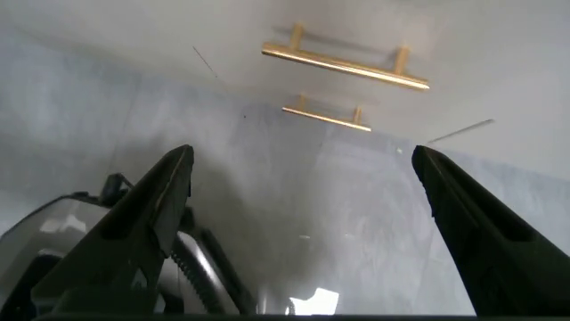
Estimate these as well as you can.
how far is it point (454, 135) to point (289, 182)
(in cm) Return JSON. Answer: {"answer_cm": 35.7}
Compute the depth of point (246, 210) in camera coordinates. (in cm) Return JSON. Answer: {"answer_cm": 69.9}
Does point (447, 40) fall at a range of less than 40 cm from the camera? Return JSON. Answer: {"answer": true}
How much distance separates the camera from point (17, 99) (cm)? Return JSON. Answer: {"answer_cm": 76.4}
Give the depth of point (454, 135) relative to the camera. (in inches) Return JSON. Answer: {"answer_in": 17.7}
